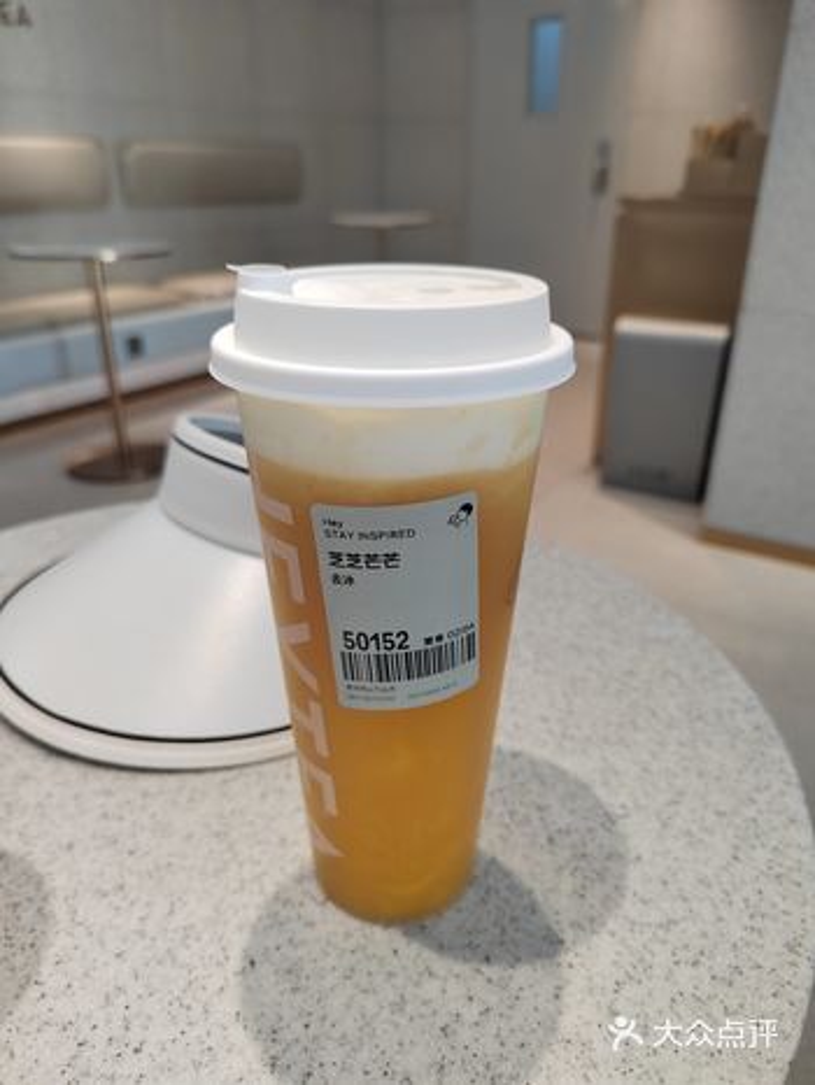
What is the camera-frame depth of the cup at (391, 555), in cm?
22.9
